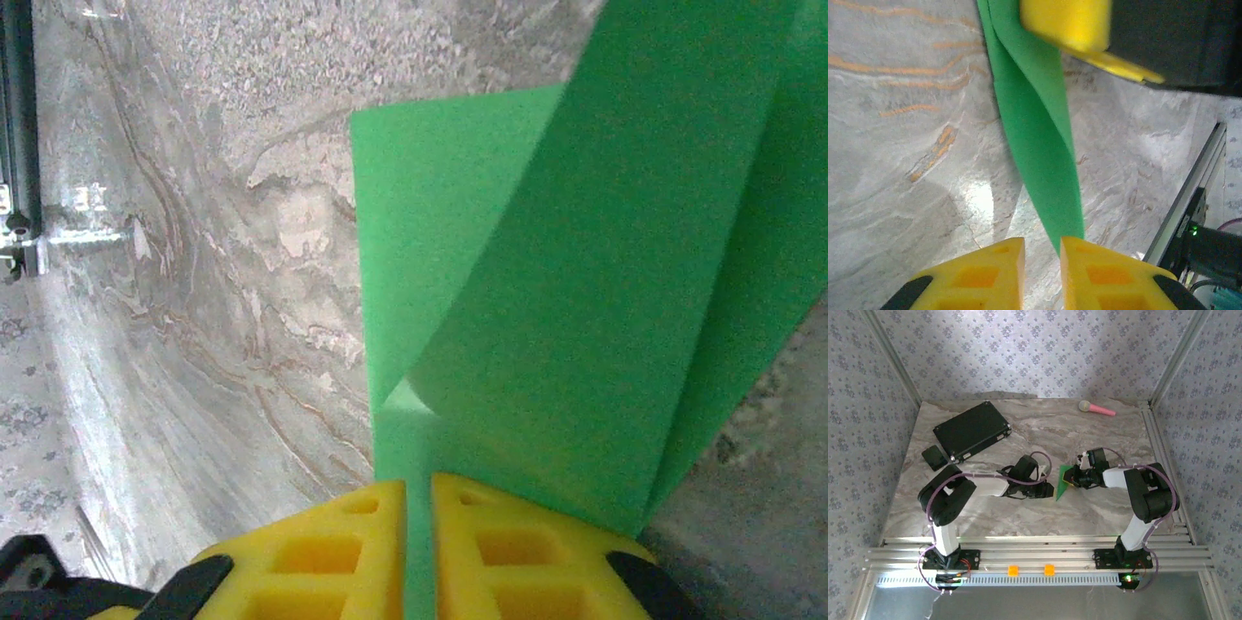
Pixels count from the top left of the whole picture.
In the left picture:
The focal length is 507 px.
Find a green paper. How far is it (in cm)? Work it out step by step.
Location: (581, 298)
Opposite edges: (588, 46), (616, 531)
Size in pixels = √((616 − 588)² + (531 − 46)²) = 486 px
Physical size ≈ 6.3 cm
Distance from the camera = focal length × physical size / size in pixels = 507 × 6.3 / 486 = 6.6 cm
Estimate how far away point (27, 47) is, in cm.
29.5
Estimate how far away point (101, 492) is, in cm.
45.5
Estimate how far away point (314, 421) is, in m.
0.130
